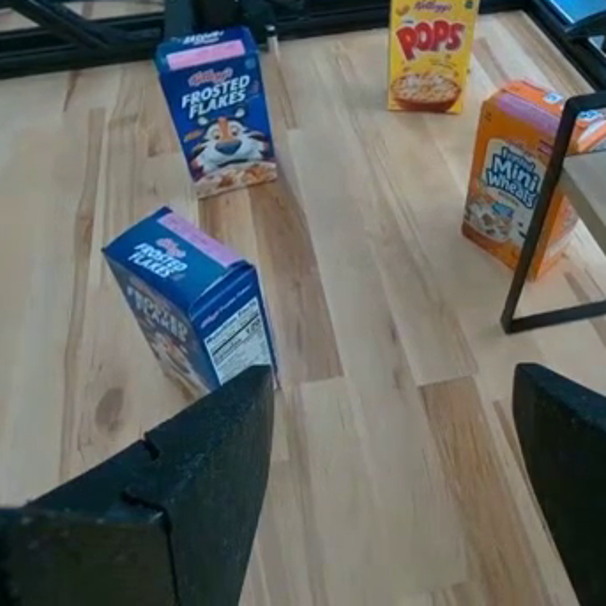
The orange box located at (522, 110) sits 11.7 in from the gripper's fingertips.
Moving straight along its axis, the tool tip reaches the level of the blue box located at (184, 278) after 6.5 in.
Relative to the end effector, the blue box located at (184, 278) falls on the left.
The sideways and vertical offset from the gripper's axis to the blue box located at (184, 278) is 3.5 in left and 1.4 in down.
